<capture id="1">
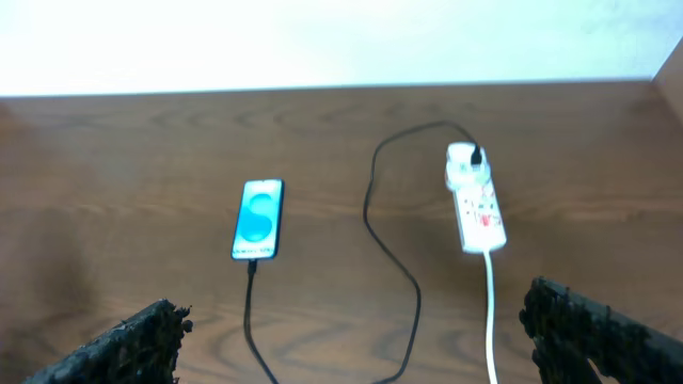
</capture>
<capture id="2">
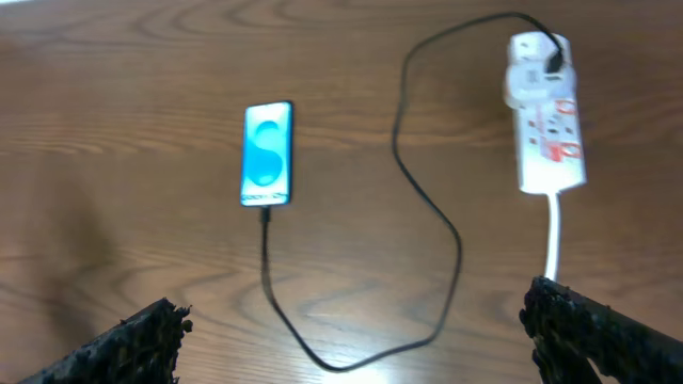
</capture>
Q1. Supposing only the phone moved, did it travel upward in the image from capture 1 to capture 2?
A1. Yes.

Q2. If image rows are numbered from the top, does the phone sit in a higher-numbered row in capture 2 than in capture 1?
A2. No.

